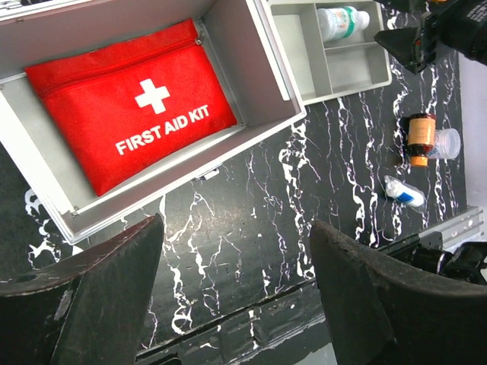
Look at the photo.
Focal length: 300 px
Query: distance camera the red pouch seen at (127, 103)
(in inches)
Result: 12.0 in or so.
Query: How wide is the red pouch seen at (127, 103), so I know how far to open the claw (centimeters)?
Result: Looks like 12.6 cm.
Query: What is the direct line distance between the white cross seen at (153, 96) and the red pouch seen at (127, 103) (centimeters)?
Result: About 2.8 cm.
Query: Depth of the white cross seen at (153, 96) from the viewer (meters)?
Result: Looks like 0.316 m.
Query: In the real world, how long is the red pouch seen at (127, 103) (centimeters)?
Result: It measures roughly 17.9 cm.
